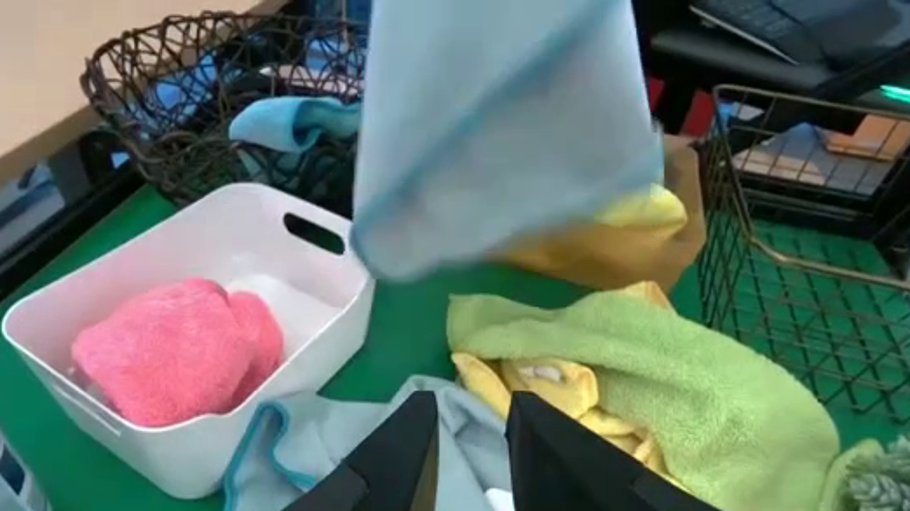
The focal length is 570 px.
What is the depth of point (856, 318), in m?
0.474
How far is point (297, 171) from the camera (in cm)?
42.5
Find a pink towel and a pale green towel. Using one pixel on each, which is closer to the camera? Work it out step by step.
Pink towel: pixel (180, 354), depth ≈ 26.3 cm
Pale green towel: pixel (738, 421), depth ≈ 28.9 cm
Comparison: 26.3 < 28.9
Closer to the camera: pink towel
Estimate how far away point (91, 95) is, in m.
0.440
